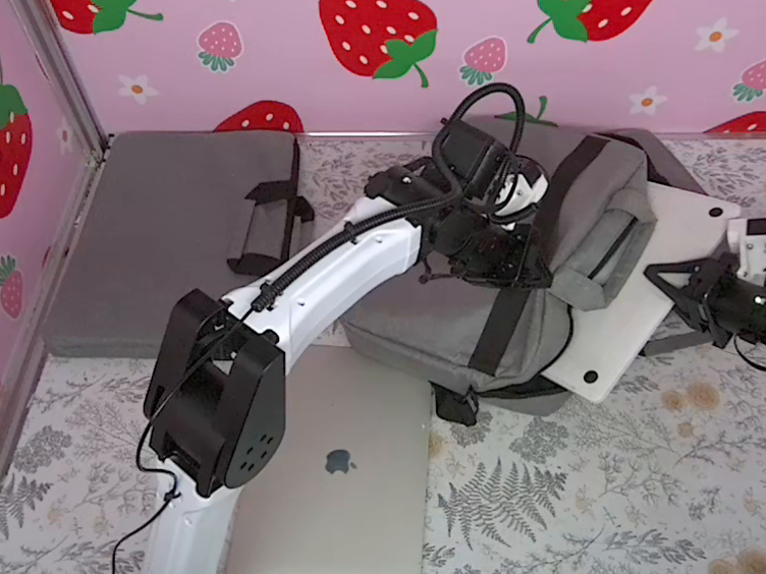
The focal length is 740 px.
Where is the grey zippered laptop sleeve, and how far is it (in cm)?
(157, 210), 108.8 cm
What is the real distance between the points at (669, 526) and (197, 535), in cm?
54.3
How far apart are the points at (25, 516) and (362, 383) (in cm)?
41.5
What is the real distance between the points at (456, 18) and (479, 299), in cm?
44.9
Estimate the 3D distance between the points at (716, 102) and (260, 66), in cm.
74.8
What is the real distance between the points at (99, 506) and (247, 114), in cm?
64.0
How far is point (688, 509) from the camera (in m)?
0.860
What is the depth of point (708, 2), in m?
1.090
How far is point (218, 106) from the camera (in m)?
1.228
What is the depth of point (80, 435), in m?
0.919
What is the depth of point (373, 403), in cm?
93.6
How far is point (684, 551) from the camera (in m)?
0.832
